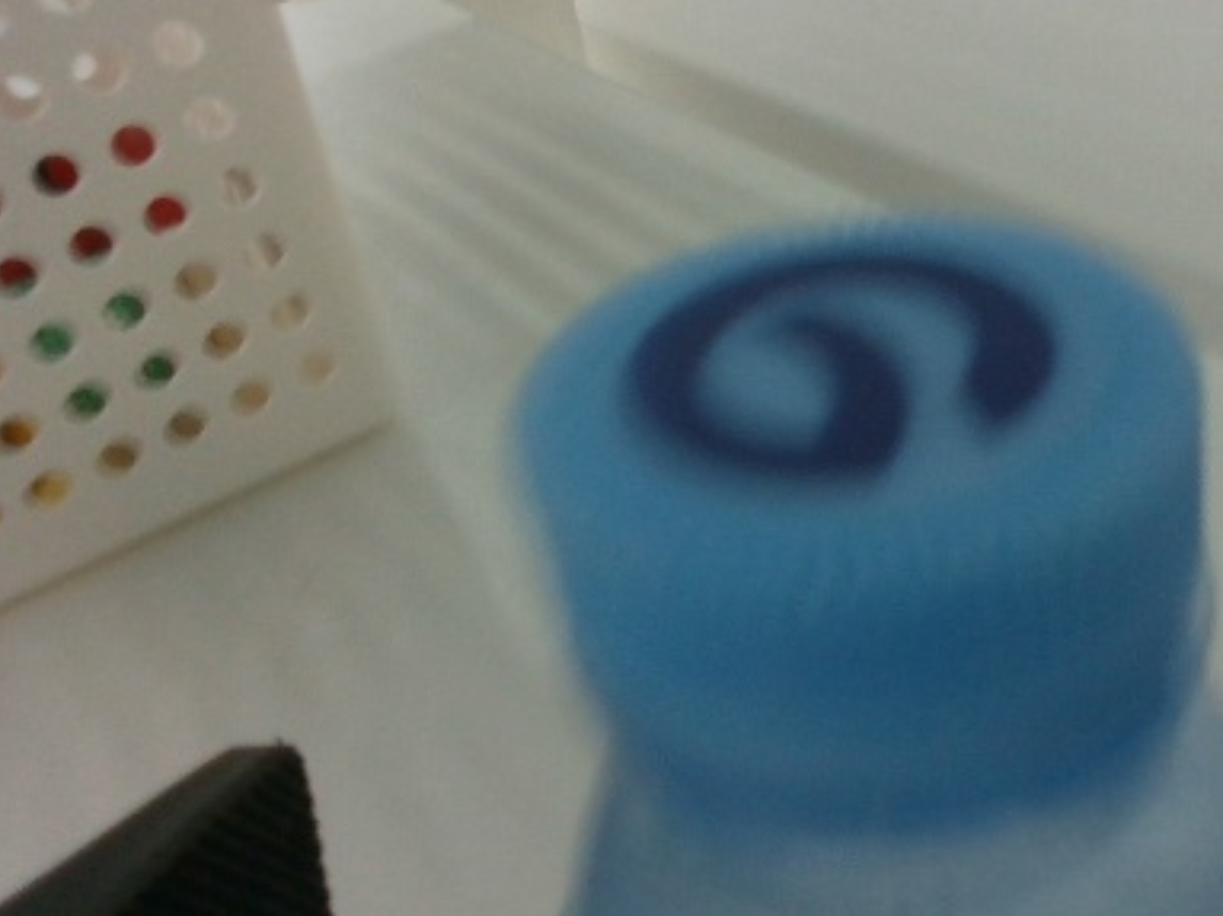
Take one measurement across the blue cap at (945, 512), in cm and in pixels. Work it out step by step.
Actual size ≈ 13.4 cm
Endpoints: (553, 560), (1200, 482)
Size in the image = √((1200 − 553)² + (560 − 482)²) = 652 px
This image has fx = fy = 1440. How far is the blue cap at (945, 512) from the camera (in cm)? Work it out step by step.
Depth = focal length × actual size ÷ size in the image = 1440 × 13.4 ÷ 652 = 29.6 cm
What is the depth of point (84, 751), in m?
0.265
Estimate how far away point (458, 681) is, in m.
0.266
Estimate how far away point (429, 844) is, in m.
0.237
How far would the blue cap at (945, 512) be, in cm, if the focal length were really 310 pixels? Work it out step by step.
Depth = focal length × actual size ÷ size in the image = 310 × 13.4 ÷ 652 = 6.4 cm
